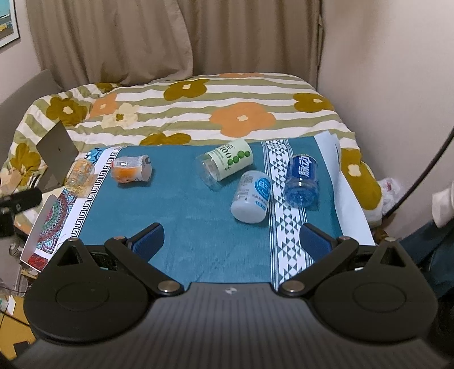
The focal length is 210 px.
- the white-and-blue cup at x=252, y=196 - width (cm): 5.8
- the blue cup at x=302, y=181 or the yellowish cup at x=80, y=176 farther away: yellowish cup
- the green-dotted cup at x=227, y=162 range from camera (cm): 40.7
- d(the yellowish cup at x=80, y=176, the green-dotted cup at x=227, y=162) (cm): 34.9
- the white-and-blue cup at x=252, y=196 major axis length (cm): 9.3
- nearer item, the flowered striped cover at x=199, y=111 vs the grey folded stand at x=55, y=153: grey folded stand
